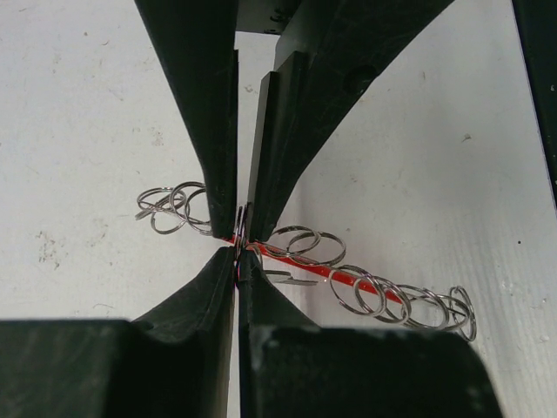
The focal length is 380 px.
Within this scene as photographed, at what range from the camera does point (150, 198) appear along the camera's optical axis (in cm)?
27.9

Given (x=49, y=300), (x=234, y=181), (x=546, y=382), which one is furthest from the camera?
(x=49, y=300)

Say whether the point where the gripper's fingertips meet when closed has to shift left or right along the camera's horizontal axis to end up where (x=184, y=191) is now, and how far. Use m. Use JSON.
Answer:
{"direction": "left", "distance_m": 0.053}

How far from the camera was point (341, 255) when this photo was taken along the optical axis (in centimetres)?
23.5

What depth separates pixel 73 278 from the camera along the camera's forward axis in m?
0.280

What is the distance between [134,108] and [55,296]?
0.163m

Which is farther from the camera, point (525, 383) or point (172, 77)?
point (525, 383)

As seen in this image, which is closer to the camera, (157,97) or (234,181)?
(234,181)

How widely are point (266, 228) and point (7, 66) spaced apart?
1.243 feet

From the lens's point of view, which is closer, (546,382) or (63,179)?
(546,382)

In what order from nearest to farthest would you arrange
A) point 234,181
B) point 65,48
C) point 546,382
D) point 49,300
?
point 234,181 → point 546,382 → point 49,300 → point 65,48

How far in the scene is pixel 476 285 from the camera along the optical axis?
0.216 meters

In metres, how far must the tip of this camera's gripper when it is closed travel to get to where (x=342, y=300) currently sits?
0.105

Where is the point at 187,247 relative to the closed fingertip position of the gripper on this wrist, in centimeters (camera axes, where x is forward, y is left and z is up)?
(11.4, 4.8, -0.9)

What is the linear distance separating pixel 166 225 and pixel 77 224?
83 millimetres

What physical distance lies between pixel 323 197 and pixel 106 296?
173 mm

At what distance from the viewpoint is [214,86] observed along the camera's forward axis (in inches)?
3.59

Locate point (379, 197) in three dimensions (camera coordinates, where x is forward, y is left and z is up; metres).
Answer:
(0.240, -0.062, 0.007)

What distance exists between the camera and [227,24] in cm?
7.7

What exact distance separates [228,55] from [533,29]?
0.243m

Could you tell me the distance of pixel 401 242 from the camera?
23.0 centimetres

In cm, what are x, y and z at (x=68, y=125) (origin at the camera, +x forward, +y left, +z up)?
(31.9, 18.5, 7.3)

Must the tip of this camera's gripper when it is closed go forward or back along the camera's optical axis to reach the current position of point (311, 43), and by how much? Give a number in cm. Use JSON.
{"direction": "back", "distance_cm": 6.0}

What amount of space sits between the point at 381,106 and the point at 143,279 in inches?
8.02

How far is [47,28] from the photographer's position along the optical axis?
35.8cm

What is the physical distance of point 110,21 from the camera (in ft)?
1.108

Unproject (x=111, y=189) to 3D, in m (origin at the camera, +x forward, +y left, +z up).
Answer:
(0.291, 0.133, 0.016)
